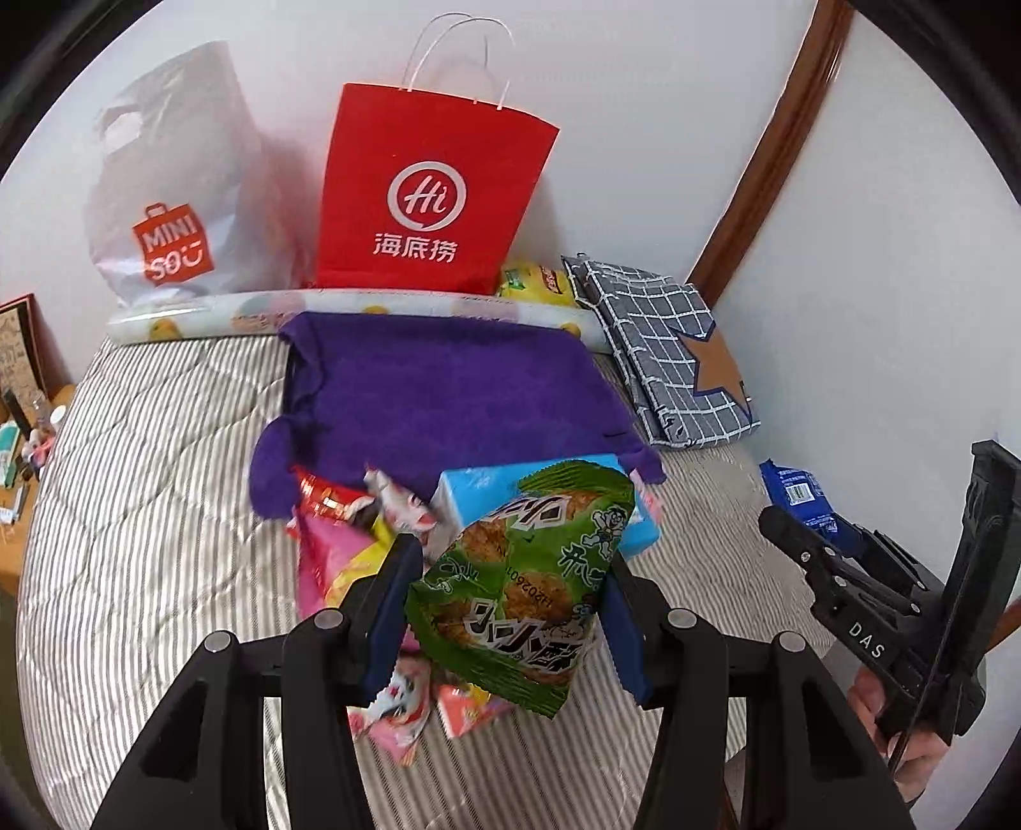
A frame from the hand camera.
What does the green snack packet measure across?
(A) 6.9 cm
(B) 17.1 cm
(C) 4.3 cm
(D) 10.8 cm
(C)

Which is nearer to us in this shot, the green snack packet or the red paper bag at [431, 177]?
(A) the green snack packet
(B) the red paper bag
(A)

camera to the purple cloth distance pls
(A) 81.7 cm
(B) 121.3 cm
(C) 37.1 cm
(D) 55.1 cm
(C)

